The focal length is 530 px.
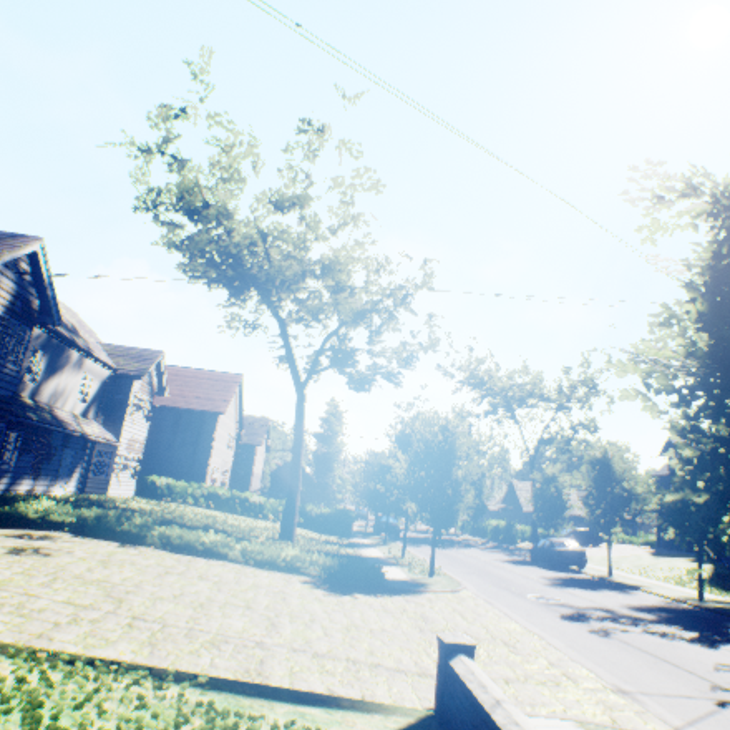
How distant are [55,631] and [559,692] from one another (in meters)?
7.38

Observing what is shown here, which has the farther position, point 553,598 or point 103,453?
point 103,453

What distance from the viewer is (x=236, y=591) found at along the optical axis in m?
12.3

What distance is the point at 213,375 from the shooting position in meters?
49.2

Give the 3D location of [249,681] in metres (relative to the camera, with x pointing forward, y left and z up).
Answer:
(7.29, 1.51, -4.26)

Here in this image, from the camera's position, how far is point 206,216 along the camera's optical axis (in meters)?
27.2

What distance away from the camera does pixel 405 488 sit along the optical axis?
67.9 feet

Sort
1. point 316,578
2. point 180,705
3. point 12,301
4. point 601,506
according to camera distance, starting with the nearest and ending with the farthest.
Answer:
point 180,705, point 316,578, point 12,301, point 601,506

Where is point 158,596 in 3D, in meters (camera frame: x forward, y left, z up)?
(10.48, 3.87, -4.42)

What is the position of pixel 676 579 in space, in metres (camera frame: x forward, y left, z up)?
(27.53, -17.09, -11.79)

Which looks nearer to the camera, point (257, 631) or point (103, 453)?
point (257, 631)

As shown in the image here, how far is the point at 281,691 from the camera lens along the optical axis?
7128 millimetres

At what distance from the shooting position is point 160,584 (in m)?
11.5

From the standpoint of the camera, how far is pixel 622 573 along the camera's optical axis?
1139 inches

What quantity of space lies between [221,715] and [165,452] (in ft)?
131

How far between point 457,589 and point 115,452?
2125 centimetres

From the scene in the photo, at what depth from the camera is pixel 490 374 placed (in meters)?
52.2

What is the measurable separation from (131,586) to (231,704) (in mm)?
5366

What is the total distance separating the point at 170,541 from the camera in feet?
54.6

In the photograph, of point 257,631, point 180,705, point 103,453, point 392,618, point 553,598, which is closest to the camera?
point 180,705

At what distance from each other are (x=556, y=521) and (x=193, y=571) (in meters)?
27.8

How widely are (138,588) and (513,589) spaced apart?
44.6 feet
